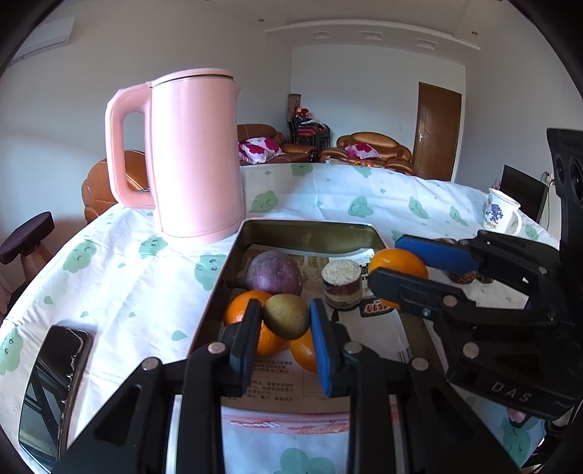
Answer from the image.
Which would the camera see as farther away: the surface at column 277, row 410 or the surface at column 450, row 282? the surface at column 450, row 282
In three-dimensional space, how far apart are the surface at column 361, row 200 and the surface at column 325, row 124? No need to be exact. 4317 millimeters
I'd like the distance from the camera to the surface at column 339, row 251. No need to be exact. 265 millimeters
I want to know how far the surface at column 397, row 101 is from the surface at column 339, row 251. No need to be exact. 4410 millimeters
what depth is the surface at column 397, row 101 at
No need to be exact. 3062 millimeters
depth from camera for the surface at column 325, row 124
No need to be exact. 3920 millimeters
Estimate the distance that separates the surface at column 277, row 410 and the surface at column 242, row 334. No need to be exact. 75 millimeters
